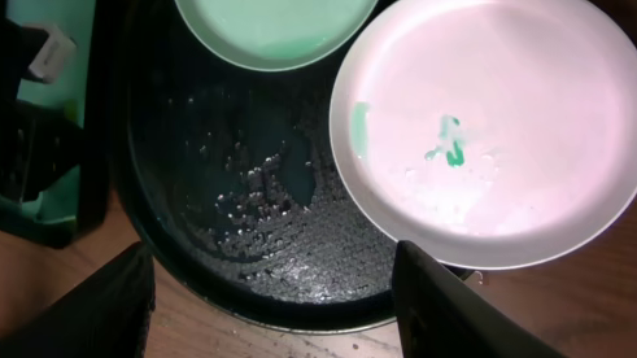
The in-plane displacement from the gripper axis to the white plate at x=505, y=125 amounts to 15.4 cm right and 4.4 cm down.
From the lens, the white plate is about 27.4 cm away.
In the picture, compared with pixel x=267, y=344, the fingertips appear higher.
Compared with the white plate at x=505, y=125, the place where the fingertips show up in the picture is lower.
